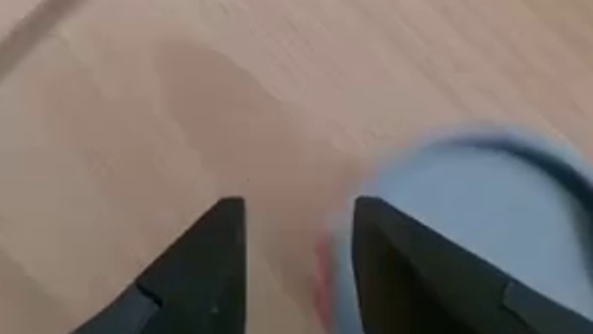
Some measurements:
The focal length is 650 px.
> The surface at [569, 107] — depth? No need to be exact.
17 cm.
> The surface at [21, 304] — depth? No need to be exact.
18 cm.
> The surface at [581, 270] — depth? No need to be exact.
13 cm.
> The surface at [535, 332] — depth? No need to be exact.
7 cm.
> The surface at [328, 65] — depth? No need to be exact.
16 cm.
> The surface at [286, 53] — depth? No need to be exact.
16 cm.
